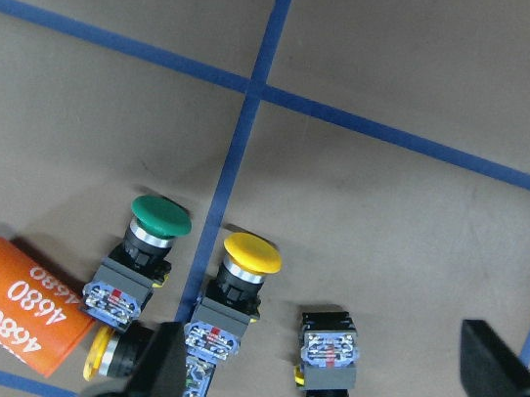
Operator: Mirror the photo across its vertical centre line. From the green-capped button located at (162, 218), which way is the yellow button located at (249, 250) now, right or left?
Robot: Left
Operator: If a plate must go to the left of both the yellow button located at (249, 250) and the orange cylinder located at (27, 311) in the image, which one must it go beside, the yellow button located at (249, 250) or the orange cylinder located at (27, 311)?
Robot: The orange cylinder
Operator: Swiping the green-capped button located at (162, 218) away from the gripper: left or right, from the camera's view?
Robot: Left
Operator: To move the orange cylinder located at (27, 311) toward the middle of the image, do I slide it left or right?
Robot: Right
